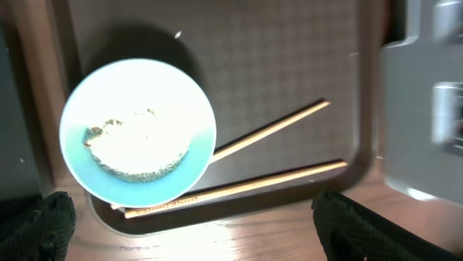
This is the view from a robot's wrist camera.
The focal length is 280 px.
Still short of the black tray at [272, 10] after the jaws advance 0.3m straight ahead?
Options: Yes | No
No
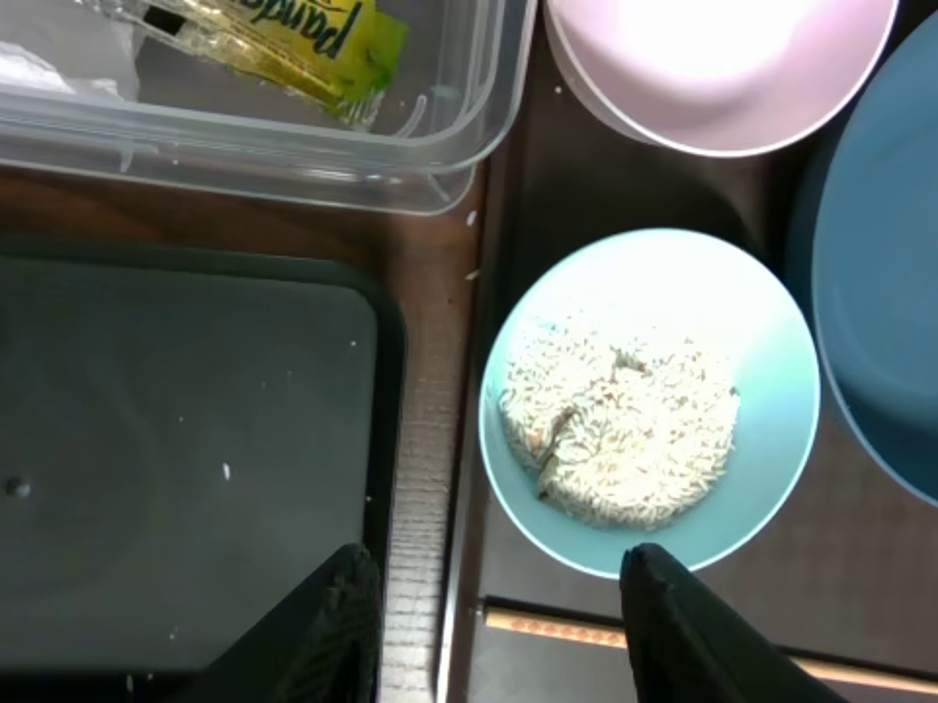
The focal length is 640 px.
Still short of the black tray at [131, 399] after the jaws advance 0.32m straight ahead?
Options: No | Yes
No
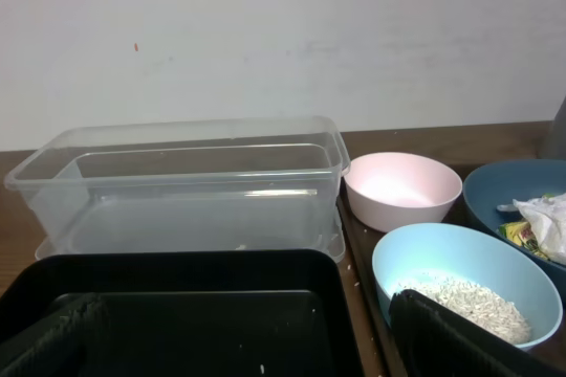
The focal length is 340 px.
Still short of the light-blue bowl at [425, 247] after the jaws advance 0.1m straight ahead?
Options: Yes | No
Yes
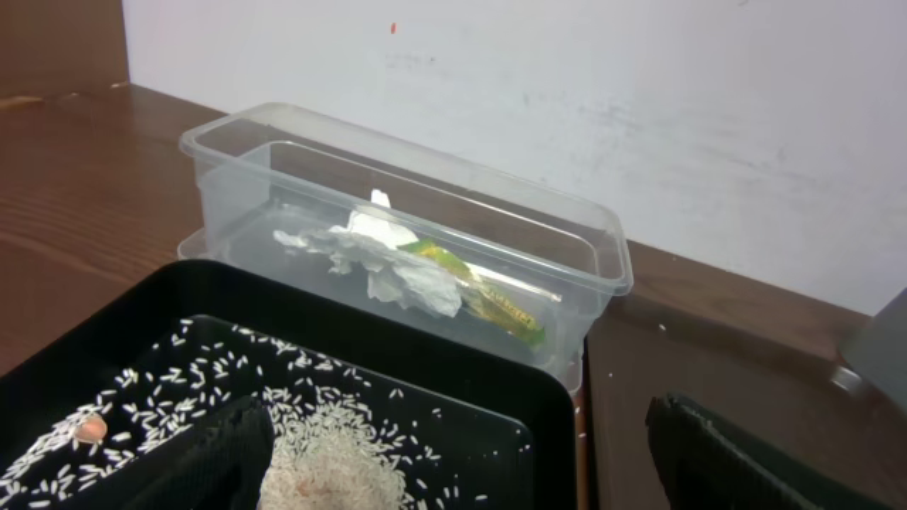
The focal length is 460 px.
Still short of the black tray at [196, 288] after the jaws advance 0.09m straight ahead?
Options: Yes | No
Yes
